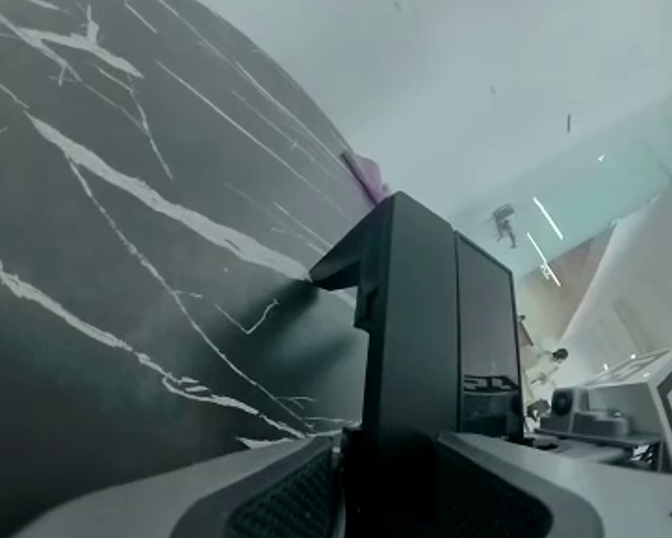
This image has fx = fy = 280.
> Is distance camera to the spot @ x=416, y=333 smaller than 300 mm?
Yes
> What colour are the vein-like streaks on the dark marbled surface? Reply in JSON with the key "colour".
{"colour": "white"}
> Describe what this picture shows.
A gripper holds a black object with a glossy panel next to a dark marbled surface, with a bright room tilted in the background.
> From where this photo was taken, how far away is the surface at x=413, y=132?
754 mm
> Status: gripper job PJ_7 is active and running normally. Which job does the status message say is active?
Job PJ_7
